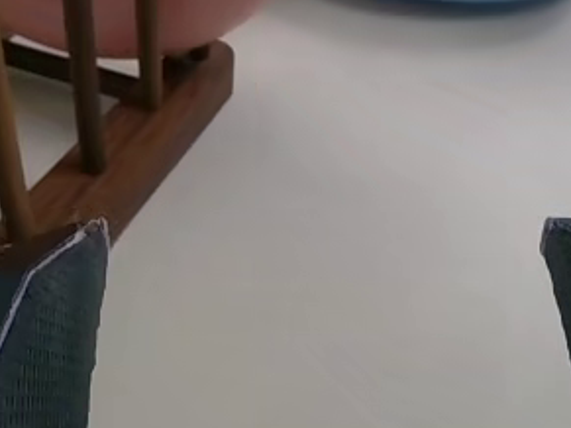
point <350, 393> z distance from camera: 0.207 m
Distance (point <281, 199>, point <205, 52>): 0.066 m
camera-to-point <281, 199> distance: 0.266 m
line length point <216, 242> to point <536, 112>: 0.150 m
